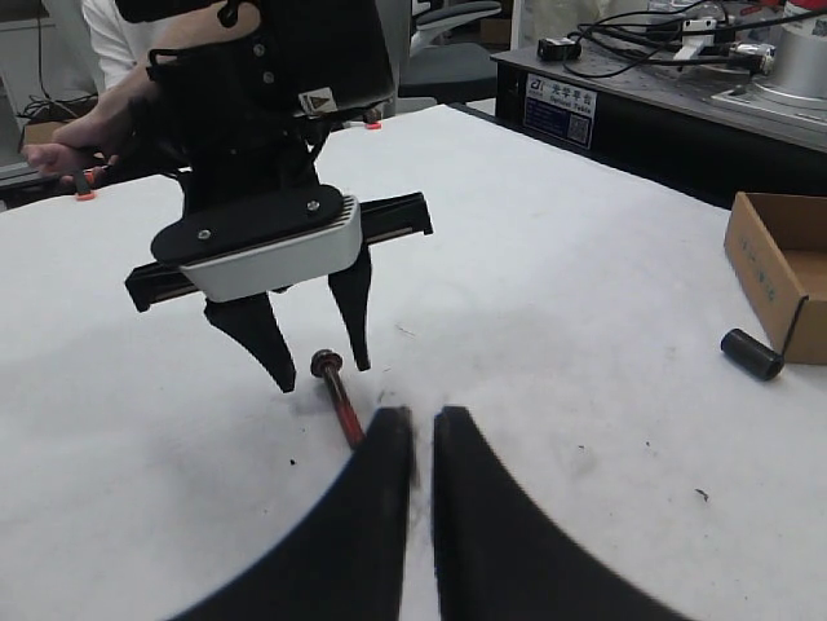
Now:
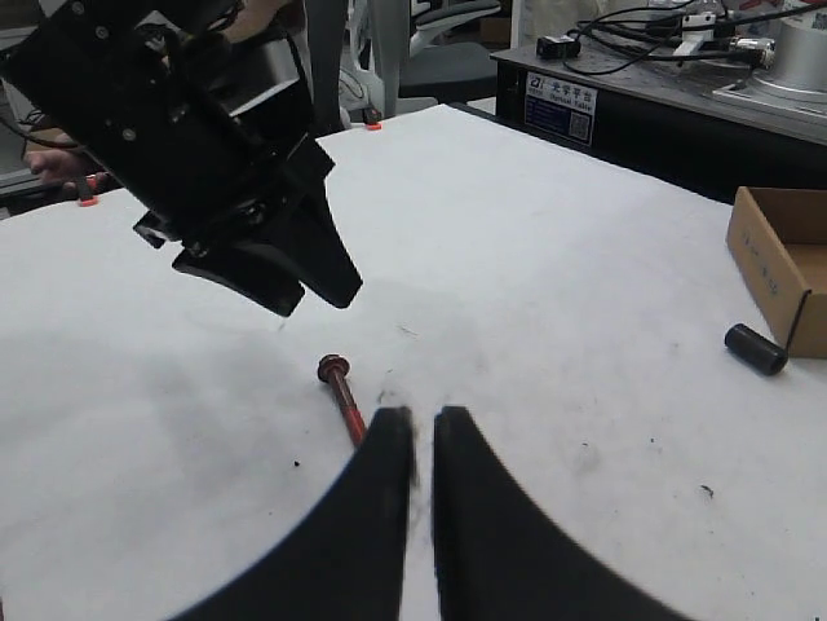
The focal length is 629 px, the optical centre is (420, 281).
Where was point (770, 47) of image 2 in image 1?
[770, 53]
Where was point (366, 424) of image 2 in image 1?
[363, 423]
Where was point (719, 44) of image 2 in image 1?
[719, 49]
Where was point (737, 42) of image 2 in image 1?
[737, 47]
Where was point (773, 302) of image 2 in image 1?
[769, 307]
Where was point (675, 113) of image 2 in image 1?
[674, 117]
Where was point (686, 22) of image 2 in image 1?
[687, 27]
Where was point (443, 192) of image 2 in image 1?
[442, 192]
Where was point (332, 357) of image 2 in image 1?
[325, 352]
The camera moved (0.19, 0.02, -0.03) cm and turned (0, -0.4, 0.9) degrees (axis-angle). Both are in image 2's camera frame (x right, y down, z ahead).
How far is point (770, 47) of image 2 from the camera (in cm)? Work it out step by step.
Match in image 1: (770, 53)
Lens distortion: small
Without the rotation = (770, 53) rotated by (0, 0.4, -0.9) degrees = (772, 47)
Disparity in x = 772 - 770 = 2 px, too small to triangulate
Depth ≈ 65.7 cm
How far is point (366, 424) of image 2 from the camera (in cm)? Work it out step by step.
Match in image 1: (363, 423)
Lens distortion: small
Without the rotation = (363, 423) rotated by (0, 0.4, -0.9) degrees = (370, 424)
Disparity in x = 370 - 366 = 4 px, too small to triangulate
Depth ≈ 36.7 cm
